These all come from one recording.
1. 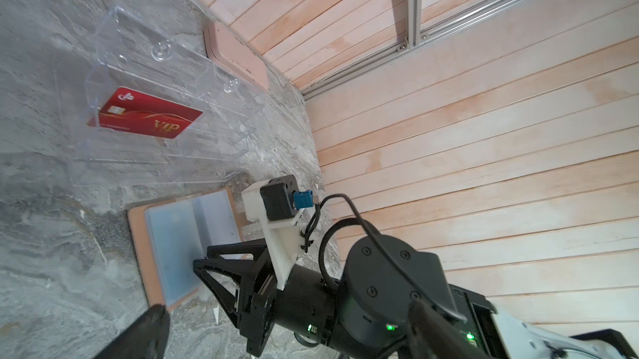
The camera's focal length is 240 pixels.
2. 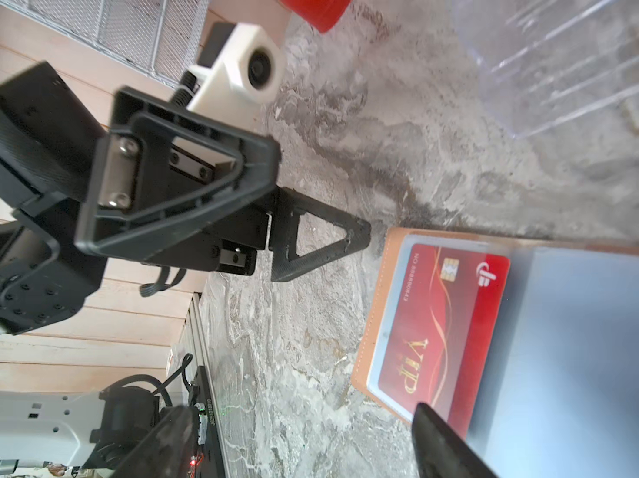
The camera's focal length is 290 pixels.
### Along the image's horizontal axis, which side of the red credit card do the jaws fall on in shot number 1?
right

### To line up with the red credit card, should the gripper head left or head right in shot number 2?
right

